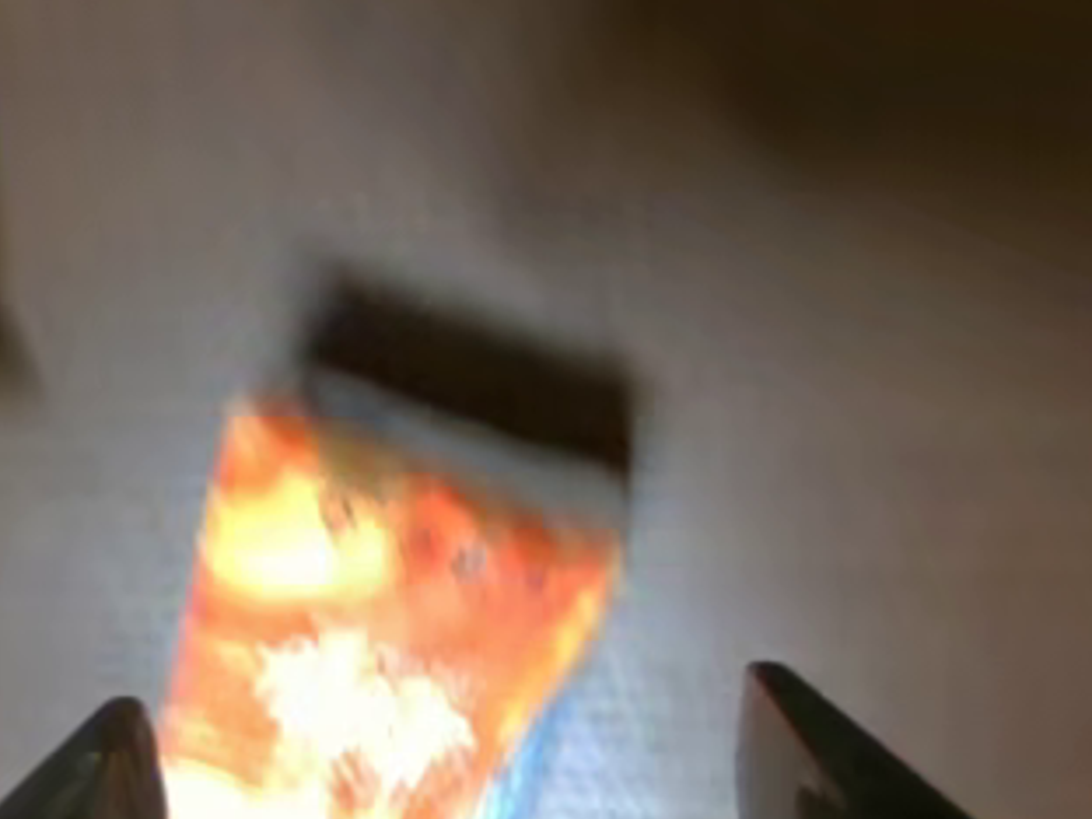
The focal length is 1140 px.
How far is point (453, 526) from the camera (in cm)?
13.7
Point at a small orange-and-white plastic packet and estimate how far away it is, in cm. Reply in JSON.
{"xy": [404, 596], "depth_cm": 13.9}
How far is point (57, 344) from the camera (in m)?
0.172
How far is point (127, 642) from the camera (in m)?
0.181
